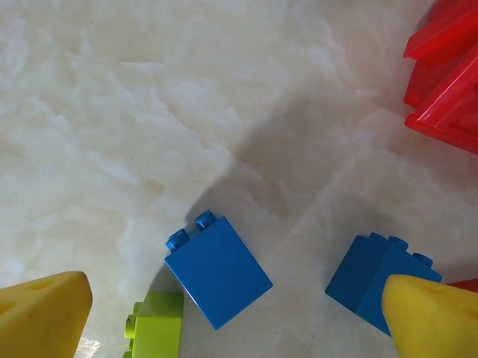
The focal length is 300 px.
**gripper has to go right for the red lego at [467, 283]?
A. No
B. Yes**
B.

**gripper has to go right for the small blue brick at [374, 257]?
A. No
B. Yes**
B.

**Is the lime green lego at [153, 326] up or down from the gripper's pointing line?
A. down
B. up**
A.

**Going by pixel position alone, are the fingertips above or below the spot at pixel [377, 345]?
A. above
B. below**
A.

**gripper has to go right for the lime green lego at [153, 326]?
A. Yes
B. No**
B.

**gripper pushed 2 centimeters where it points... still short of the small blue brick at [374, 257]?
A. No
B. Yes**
B.

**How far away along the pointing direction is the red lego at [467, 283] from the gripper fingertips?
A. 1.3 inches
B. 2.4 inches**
B.

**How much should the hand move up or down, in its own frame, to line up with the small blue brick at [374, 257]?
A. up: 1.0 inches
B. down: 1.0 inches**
B.

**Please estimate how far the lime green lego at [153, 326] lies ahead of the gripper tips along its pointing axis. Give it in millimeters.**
13 millimeters.

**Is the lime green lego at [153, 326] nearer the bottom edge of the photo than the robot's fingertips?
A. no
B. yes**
B.

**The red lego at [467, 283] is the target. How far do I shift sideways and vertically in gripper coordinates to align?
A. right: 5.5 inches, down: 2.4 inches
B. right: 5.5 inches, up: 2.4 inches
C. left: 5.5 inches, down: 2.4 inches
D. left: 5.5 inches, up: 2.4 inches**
A.

